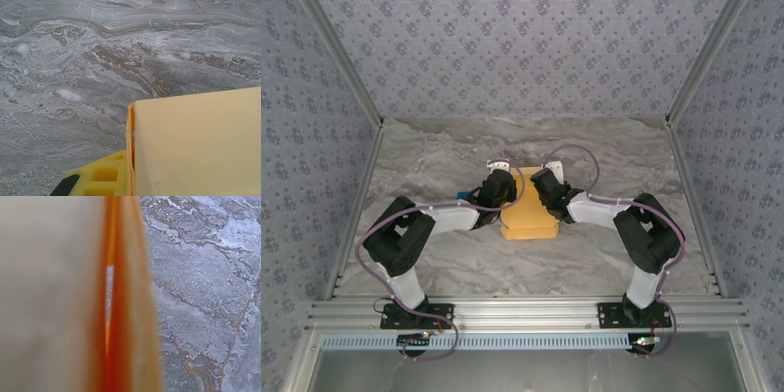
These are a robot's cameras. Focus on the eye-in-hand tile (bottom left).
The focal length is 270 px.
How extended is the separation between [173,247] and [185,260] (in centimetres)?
1.3

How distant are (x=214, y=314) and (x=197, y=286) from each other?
2.3cm

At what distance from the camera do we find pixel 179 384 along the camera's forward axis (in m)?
0.158

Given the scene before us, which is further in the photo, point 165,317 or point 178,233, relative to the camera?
point 178,233

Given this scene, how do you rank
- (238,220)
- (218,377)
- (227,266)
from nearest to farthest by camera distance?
(218,377) < (227,266) < (238,220)

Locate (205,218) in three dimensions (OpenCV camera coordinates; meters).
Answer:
(0.059, -0.059, 0.216)

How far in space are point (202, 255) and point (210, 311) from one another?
4.4 centimetres

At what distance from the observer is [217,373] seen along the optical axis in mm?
166

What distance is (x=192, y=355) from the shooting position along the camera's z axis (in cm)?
16.7

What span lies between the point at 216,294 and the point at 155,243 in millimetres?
56

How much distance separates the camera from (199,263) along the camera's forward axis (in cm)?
19.7

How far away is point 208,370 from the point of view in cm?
16.5

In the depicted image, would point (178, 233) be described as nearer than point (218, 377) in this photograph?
No

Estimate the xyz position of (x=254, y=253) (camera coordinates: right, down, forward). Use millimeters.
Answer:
(95, -31, 212)

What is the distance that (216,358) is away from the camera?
0.170 m

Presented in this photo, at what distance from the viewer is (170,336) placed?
17.0 centimetres

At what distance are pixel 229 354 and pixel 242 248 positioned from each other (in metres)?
0.087

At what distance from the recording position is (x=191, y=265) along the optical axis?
0.195 metres

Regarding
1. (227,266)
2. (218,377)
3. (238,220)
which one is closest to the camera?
(218,377)

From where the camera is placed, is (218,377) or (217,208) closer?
(218,377)

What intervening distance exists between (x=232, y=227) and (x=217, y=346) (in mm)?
101

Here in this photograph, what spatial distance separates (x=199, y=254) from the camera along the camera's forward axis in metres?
0.200

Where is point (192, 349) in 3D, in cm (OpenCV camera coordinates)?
(3.9, 3.5, 16.9)
